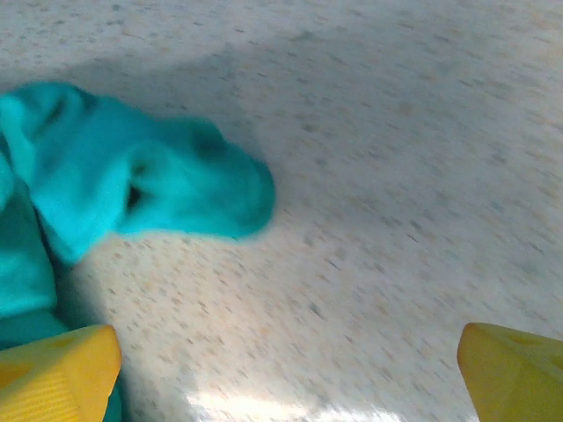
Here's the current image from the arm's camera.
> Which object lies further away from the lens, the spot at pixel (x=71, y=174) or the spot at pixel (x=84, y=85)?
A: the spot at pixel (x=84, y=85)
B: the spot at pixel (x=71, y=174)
A
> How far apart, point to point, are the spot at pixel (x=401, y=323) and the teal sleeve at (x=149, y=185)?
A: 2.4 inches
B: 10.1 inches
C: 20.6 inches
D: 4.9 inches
D
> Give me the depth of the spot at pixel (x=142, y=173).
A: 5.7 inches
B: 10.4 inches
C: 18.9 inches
A
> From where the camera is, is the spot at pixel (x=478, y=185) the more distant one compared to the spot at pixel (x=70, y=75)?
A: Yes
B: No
B
